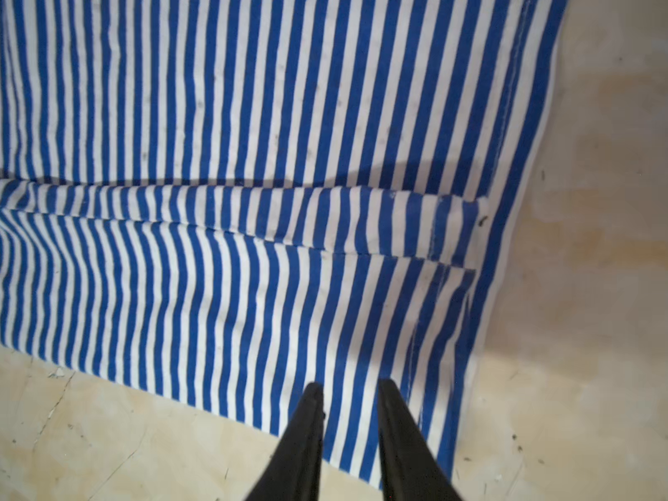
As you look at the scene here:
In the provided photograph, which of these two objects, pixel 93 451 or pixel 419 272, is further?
pixel 93 451

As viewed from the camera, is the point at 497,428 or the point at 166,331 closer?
the point at 497,428

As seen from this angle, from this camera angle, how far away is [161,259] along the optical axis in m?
0.147

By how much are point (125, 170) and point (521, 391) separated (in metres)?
0.209

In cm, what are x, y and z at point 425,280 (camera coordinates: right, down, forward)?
(3.9, 1.2, 11.8)

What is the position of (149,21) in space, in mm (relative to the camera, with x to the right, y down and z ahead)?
(-84, -97, 130)

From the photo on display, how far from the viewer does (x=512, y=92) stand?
100mm

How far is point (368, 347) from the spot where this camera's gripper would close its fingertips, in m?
0.036

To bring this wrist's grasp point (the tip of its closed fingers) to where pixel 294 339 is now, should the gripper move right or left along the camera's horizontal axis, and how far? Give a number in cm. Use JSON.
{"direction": "left", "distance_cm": 2.3}

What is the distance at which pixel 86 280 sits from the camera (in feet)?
0.533

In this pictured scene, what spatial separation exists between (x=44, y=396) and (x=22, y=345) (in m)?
0.034

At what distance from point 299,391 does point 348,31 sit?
0.494 ft

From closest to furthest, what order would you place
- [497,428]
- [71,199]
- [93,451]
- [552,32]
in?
1. [552,32]
2. [497,428]
3. [71,199]
4. [93,451]

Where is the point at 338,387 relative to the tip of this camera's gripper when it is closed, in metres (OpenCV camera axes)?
(-0.002, 0.011, 0.039)

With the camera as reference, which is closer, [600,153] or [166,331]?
[600,153]

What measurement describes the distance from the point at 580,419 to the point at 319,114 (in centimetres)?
16.0

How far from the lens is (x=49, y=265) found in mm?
167

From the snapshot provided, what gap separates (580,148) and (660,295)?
0.059 meters

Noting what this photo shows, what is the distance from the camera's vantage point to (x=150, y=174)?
0.465 ft

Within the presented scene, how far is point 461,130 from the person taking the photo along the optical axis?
0.106 meters

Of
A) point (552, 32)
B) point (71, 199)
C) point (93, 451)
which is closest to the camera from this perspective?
point (552, 32)

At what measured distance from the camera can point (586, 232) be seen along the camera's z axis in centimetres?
10.2

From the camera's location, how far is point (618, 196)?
0.320 ft

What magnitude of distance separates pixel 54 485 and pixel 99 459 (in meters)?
0.051

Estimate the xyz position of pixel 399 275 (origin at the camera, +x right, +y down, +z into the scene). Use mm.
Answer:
(28, 10, 120)

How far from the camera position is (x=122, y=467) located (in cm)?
18.1

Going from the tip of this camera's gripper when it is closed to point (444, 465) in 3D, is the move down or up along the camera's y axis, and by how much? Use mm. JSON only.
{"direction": "down", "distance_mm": 42}
